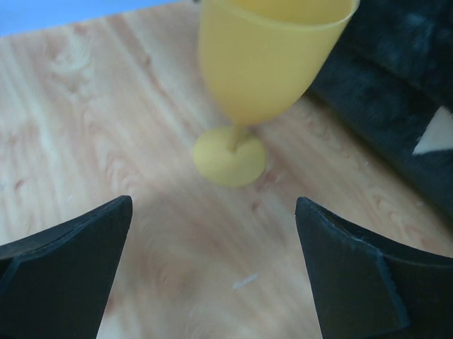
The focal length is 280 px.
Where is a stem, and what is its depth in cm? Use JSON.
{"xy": [236, 134], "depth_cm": 24.4}
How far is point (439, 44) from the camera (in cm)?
19.2
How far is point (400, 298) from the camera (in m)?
0.062
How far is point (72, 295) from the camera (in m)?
0.093
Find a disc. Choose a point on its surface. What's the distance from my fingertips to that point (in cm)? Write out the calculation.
Where the fingertips would meet: pixel (212, 204), depth ≈ 14.9 cm
Disc: pixel (225, 167), depth ≈ 26.9 cm
Ahead = object depth - fingertip depth = 26.9 - 14.9 = 12.0 cm
Right of the fingertips ≈ 0.7 cm
Down from the fingertips ≈ -2.0 cm
Distance = sqrt(ahead^2 + right^2 + down^2) = sqrt(12.0^2 + 0.7^2 + (-2.0)^2) = 12.2 cm
